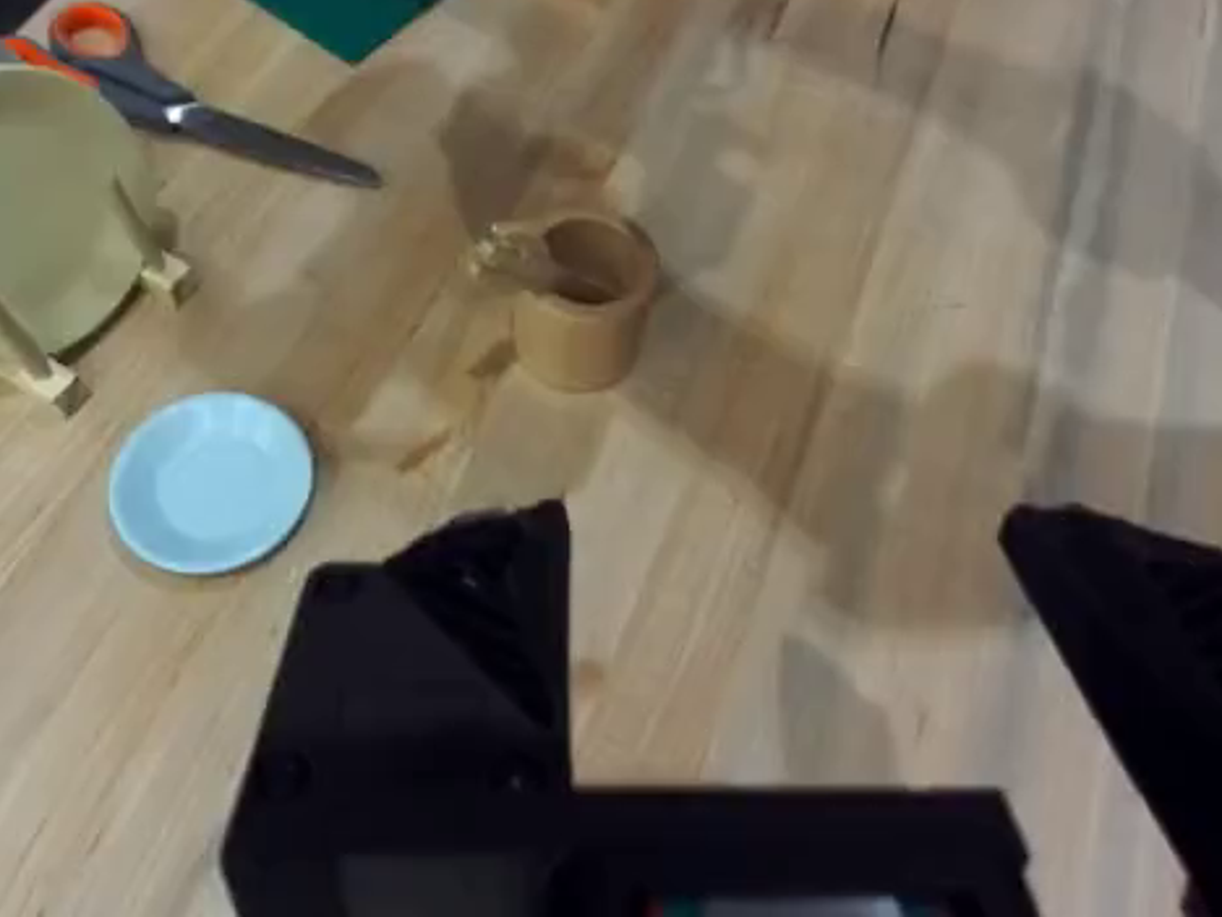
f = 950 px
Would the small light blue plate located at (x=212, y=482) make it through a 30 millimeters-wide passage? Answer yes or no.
No
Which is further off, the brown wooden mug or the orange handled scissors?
Between the brown wooden mug and the orange handled scissors, the object deeper in the scene is the orange handled scissors.
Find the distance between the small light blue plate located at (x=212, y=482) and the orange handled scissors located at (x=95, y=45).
The direct distance between the small light blue plate located at (x=212, y=482) and the orange handled scissors located at (x=95, y=45) works out to 259 millimeters.
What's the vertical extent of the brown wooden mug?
As it sits, the brown wooden mug is 57 millimeters tall.
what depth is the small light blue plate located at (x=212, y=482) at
Looking through the camera, the small light blue plate located at (x=212, y=482) is about 387 millimeters away.
